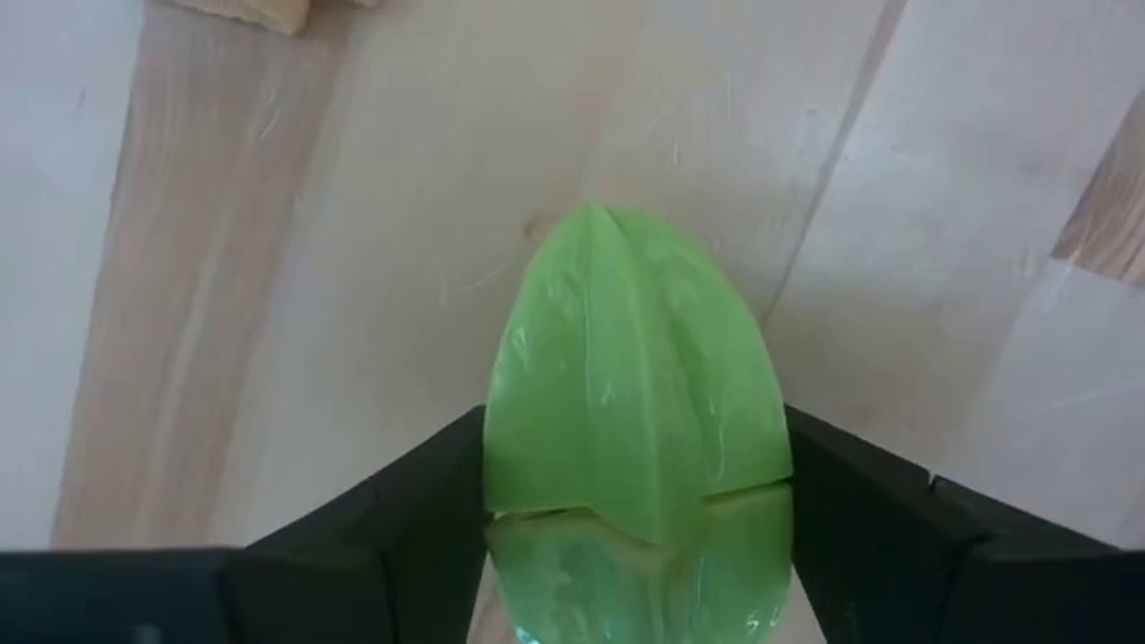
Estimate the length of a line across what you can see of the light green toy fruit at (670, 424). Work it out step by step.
True span ≈ 4.6 cm
Endpoints: (485, 424), (784, 424)
Apparent span = 784 - 485 = 299 px
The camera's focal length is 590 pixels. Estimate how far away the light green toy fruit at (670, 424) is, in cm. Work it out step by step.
Depth = focal length · true span / apparent span = 590 · 4.6 / 299 = 9.1 cm
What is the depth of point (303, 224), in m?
0.115
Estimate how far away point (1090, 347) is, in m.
0.110
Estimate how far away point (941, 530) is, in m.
0.061
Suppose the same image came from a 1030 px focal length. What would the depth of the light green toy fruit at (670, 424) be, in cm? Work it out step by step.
Depth = focal length · true span / apparent span = 1030 · 4.6 / 299 = 15.8 cm
